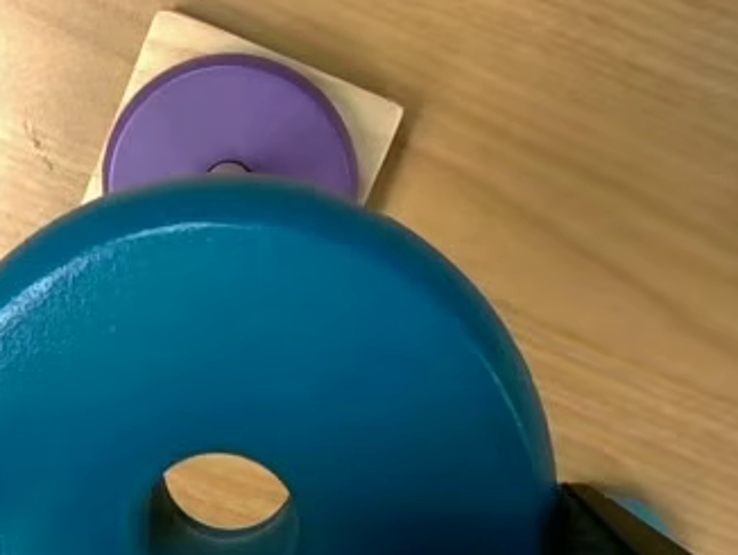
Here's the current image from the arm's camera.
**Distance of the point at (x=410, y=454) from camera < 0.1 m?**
yes

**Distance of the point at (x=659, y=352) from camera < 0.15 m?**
no

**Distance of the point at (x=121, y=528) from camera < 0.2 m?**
yes

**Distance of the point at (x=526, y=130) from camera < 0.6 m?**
yes

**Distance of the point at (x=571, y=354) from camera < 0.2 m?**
no

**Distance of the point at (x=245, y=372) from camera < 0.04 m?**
no

